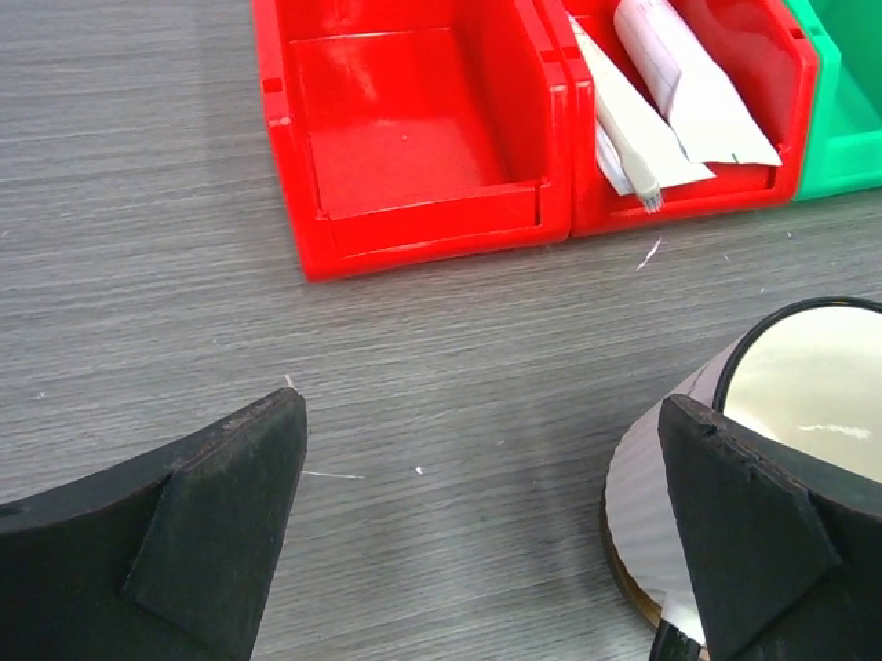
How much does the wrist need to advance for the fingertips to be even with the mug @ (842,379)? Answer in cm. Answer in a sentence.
The approach depth from the fingertips to the mug @ (842,379) is about 1.9 cm.

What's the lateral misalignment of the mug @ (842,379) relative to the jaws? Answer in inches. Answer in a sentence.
The left/right displacement of the mug @ (842,379) relative to the tool tip is 4.2 in to the right.

